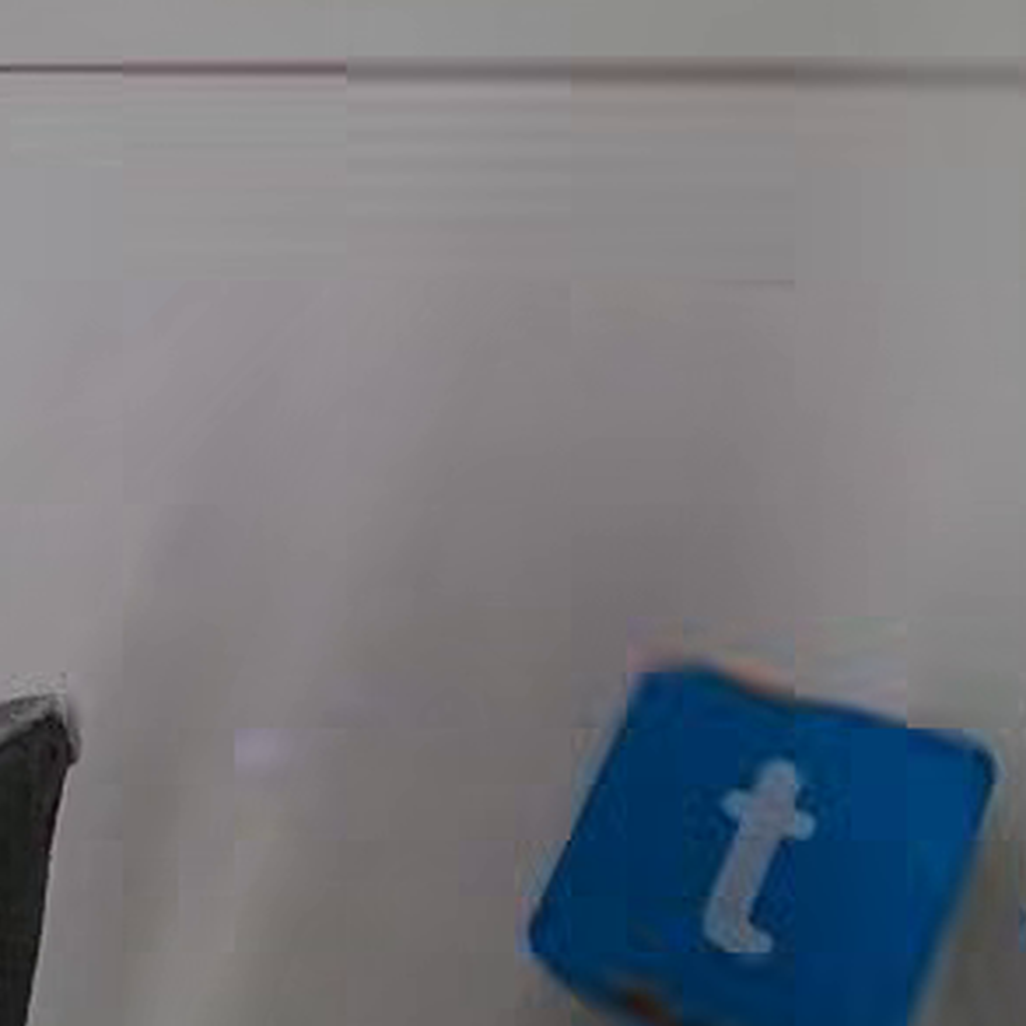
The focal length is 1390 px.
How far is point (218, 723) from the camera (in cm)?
14.4
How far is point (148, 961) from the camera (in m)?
0.133
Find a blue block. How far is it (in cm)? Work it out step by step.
Pixel: (754, 884)
Endpoints: (582, 810), (940, 932)
Span in pixels = √((940 − 582)² + (932 − 810)²) = 378 px
Real span ≈ 2.9 cm
Depth = focal length × real span ÷ span in pixels = 1390 × 2.9 ÷ 378 = 10.7 cm
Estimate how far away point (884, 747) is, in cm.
11.3
